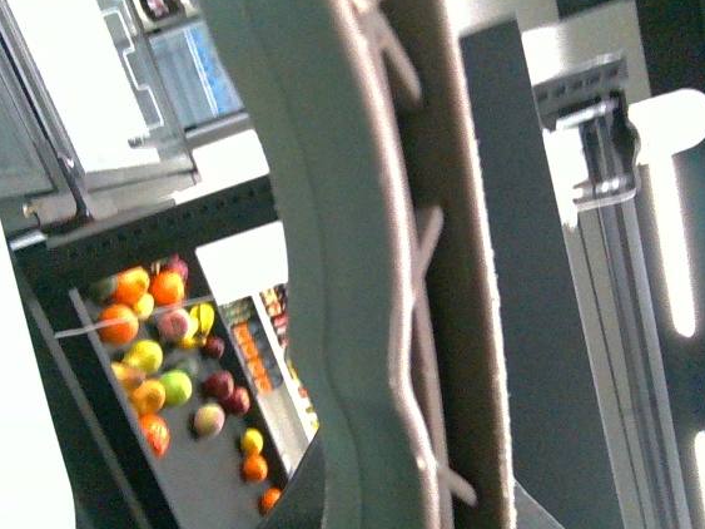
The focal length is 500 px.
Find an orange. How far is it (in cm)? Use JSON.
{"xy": [117, 334], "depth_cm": 98.0}
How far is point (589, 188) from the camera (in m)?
0.74
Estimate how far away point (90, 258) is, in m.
0.72
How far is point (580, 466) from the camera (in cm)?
7.0
